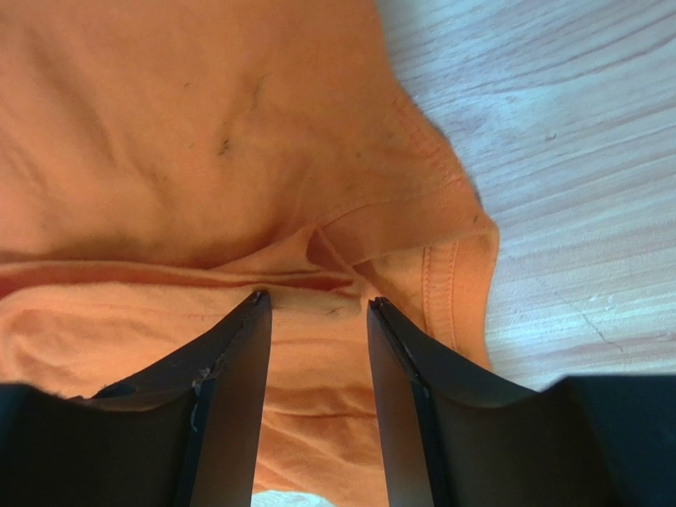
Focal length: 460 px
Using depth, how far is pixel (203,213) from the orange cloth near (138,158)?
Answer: 26 mm
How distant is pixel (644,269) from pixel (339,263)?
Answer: 109 mm
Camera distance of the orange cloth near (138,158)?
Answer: 139 mm
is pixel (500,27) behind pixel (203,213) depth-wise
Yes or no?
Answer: no
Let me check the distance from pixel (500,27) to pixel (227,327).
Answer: 104 mm
